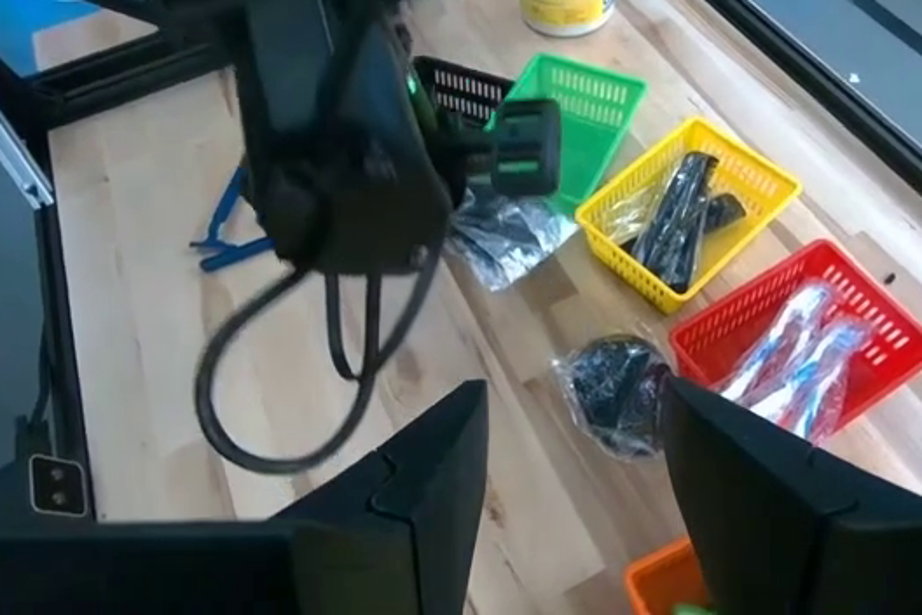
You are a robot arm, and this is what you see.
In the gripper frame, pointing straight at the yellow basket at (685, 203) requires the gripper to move down.
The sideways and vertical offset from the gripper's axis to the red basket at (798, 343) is 176 mm right and 108 mm down.
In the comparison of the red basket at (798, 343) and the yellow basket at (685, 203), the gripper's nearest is the red basket.
